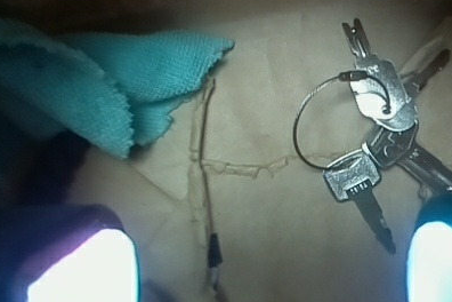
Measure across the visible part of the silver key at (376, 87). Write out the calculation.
Real size ≈ 5.7 cm
Opposite edges: (342, 26), (400, 130)
Size in the image = √((400 − 342)² + (130 − 26)²) = 119 px
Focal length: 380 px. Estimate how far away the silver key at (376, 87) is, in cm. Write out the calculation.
Depth = focal length × real size ÷ size in the image = 380 × 5.7 ÷ 119 = 18.2 cm
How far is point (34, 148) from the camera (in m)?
0.161
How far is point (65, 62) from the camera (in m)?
0.131
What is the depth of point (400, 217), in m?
0.174
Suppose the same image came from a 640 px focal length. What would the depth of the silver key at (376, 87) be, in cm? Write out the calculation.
Depth = focal length × real size ÷ size in the image = 640 × 5.7 ÷ 119 = 30.7 cm
